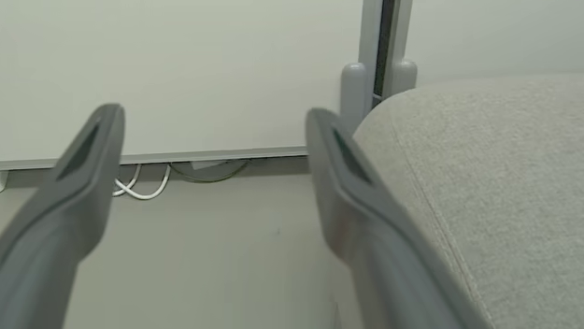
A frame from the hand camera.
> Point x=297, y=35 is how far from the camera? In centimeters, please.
~71.0 cm
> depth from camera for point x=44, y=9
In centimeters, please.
~62.7 cm
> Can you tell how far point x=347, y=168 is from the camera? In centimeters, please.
~9.1 cm
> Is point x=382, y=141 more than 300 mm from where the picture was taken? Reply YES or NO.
YES
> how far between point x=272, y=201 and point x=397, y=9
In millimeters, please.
~391 mm
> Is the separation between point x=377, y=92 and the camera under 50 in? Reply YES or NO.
YES
